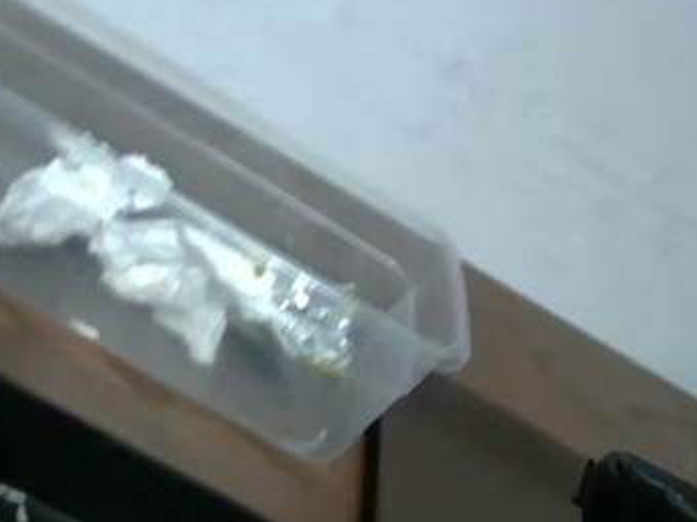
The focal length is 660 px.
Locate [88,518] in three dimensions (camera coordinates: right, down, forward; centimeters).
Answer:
(-9.7, 9.7, 23.6)

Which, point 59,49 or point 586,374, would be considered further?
point 586,374

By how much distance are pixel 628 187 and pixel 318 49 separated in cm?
30.4

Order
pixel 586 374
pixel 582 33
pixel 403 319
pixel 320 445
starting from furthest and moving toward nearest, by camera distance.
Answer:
pixel 586 374 → pixel 582 33 → pixel 403 319 → pixel 320 445

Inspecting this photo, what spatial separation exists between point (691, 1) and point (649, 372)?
355 mm

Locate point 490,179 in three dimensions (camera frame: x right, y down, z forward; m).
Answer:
(0.127, -0.074, 0.623)

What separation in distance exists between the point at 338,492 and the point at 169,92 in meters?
0.236

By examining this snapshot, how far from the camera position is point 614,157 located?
24.04 inches

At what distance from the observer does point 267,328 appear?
0.944 ft

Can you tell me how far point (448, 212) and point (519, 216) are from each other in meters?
0.065

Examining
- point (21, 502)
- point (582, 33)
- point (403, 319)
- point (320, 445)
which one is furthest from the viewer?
point (582, 33)

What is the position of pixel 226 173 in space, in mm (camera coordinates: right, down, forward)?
(-73, -52, 386)

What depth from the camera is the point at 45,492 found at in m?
0.232

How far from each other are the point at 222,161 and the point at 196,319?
0.124 meters

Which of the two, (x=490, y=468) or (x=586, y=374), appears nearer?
(x=490, y=468)

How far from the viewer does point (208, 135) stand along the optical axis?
37.7cm

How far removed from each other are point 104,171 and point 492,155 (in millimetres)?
430

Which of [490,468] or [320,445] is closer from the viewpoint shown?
[320,445]

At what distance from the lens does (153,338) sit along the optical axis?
0.303m

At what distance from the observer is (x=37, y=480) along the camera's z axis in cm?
23.0

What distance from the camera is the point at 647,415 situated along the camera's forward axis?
24.40 inches

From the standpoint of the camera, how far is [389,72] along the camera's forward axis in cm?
58.1

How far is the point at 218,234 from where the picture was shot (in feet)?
0.844
